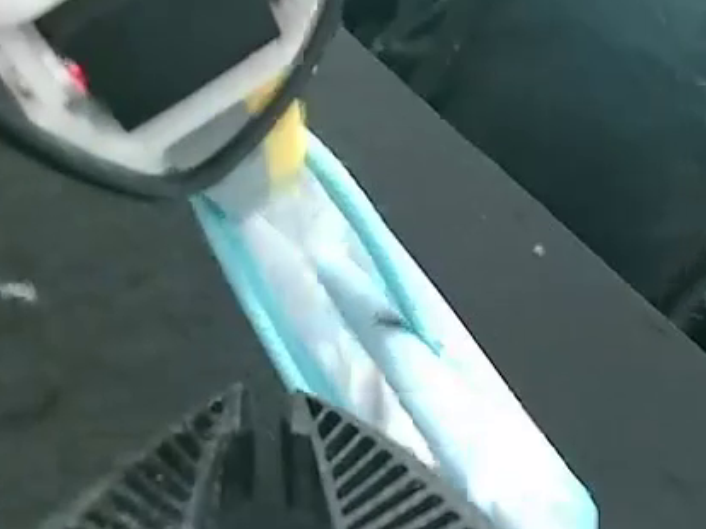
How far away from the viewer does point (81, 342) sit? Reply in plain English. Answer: Point (81, 342) is at a depth of 27.9 cm.
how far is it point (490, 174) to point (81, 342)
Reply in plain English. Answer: Taking depth into account, point (490, 174) and point (81, 342) are 32.0 cm apart.
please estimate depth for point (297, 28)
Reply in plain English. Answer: The range from the camera to point (297, 28) is 12.5 cm.
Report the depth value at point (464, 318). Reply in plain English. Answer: Point (464, 318) lies at roughly 38.7 cm from the camera.
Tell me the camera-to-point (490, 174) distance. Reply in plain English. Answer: In camera coordinates, point (490, 174) has a depth of 52.0 cm.
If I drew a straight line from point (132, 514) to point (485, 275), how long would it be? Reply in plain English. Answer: As the crow flies, point (132, 514) to point (485, 275) is 34.4 cm.
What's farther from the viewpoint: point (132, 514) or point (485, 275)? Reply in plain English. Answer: Of the pair point (132, 514) and point (485, 275), the one farther out is point (485, 275).
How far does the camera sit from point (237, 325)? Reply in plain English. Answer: Along the camera's viewing axis, point (237, 325) is 31.8 cm out.
